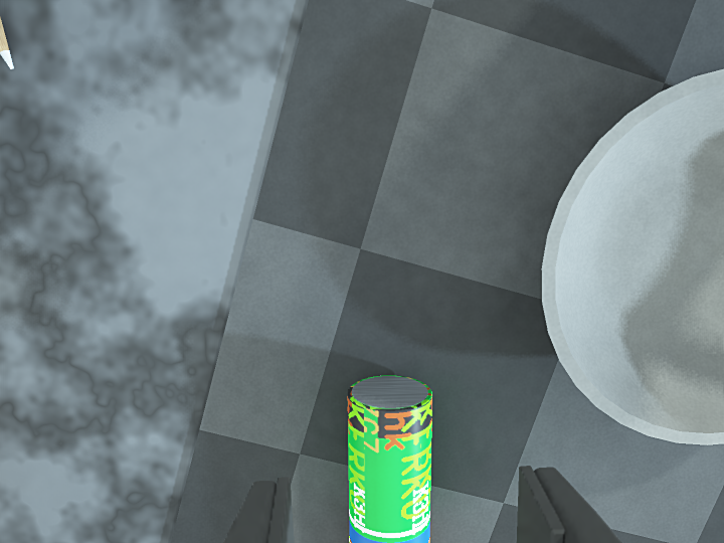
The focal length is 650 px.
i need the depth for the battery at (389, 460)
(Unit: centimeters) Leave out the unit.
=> 15.3
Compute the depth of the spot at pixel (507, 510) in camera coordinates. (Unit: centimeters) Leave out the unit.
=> 18.2
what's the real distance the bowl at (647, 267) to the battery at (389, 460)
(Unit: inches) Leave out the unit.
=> 3.1
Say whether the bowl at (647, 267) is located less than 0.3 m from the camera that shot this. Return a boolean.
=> true
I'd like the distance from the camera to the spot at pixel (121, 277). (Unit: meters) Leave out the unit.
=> 0.163
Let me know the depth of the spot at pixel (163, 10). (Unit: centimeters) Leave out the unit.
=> 14.8
